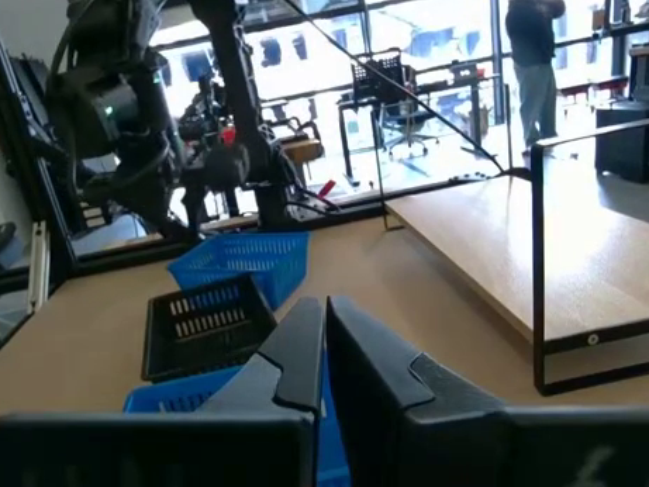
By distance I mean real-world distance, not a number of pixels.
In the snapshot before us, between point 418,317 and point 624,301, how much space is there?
16.4cm

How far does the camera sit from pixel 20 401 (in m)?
0.42

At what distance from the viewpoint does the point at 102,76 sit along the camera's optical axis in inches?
14.88

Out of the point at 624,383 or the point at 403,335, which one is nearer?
the point at 624,383

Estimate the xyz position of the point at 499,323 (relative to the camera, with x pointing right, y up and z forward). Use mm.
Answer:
(152, -70, 412)

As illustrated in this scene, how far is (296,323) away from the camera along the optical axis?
0.09 metres

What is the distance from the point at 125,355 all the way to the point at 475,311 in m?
0.35

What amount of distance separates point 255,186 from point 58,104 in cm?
36.7

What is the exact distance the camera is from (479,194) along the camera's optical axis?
24.65 inches

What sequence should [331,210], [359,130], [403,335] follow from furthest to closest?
[359,130] → [331,210] → [403,335]

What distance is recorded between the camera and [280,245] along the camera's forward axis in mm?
605

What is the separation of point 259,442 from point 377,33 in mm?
3185

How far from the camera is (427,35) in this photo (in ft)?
9.58

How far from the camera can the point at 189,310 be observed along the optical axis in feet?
1.61

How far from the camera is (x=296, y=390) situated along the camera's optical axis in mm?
63

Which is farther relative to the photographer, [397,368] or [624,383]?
[624,383]

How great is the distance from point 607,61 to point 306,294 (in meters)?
3.48

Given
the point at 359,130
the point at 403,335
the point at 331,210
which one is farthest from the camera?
the point at 359,130

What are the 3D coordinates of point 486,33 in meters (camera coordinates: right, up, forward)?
(1.004, 1.311, 2.926)

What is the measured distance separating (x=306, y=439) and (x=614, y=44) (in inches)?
151.03

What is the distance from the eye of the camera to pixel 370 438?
0.241 feet

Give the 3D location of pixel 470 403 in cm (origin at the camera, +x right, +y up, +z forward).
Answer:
(1.9, -2.1, 6.2)

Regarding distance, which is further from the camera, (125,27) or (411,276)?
(411,276)
